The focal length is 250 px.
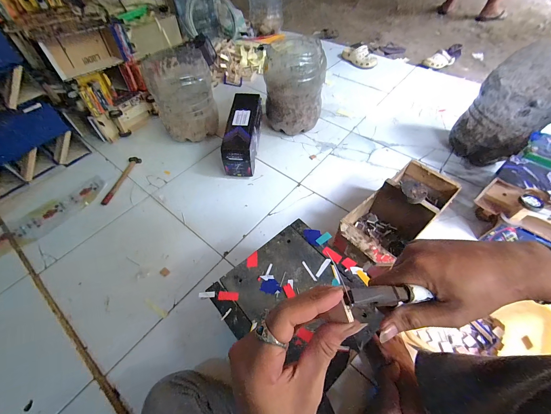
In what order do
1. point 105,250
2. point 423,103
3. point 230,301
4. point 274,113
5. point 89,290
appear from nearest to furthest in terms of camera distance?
point 230,301, point 89,290, point 105,250, point 274,113, point 423,103

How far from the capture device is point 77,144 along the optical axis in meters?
1.030

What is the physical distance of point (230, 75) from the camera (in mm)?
1339

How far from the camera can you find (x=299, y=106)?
96.4 centimetres

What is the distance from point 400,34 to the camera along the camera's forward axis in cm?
190.9

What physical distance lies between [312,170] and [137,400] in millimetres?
857

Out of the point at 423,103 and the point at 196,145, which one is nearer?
the point at 196,145

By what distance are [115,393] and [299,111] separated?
1.008m

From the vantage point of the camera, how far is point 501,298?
0.208m

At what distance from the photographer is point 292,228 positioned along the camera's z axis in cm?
59.2

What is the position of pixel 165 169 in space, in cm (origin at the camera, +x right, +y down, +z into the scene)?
(-43.6, -14.9, 97.8)

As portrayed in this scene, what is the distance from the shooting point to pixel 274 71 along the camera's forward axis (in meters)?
0.878

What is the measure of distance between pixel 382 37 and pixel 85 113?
2043 mm

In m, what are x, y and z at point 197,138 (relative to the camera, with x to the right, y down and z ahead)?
(-0.332, -0.292, 1.049)

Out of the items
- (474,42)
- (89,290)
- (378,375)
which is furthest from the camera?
(474,42)

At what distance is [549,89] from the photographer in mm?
823

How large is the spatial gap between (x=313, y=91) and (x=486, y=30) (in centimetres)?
175.7

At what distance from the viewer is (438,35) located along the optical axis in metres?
1.792

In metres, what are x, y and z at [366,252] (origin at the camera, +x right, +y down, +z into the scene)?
(0.216, 0.107, 0.588)

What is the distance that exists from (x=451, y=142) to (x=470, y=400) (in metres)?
0.963

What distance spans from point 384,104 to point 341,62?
0.418 m

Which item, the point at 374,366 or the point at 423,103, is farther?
the point at 423,103

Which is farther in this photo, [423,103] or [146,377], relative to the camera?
[423,103]
